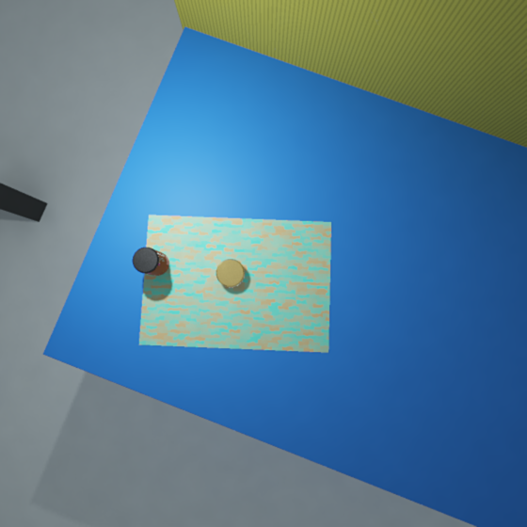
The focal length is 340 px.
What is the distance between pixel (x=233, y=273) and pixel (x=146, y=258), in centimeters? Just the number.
25
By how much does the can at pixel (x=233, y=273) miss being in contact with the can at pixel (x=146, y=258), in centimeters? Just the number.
15
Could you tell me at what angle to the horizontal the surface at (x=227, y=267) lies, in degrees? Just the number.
0
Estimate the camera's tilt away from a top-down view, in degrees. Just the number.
6
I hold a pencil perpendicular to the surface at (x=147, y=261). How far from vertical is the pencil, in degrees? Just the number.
0
